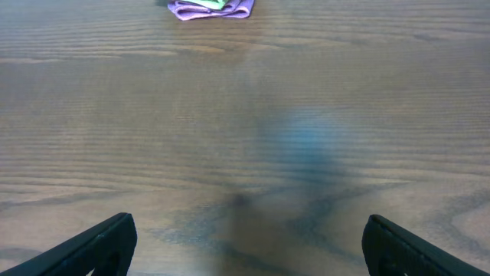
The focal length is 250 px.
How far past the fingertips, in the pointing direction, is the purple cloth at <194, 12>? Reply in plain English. Measured along the approach axis, the fingertips are short of the purple cloth at <194, 12> by 312 mm.
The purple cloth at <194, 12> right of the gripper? No
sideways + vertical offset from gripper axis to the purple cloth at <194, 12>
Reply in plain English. The alignment correction needed for the purple cloth at <194, 12> in the gripper's own frame is 72 mm to the left and 78 mm up.
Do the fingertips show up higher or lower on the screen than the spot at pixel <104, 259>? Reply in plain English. In the image, the fingertips appear higher than the spot at pixel <104, 259>.
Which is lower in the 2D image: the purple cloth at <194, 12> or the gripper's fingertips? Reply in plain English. In the 2D image, the gripper's fingertips appear lower than the purple cloth at <194, 12>.
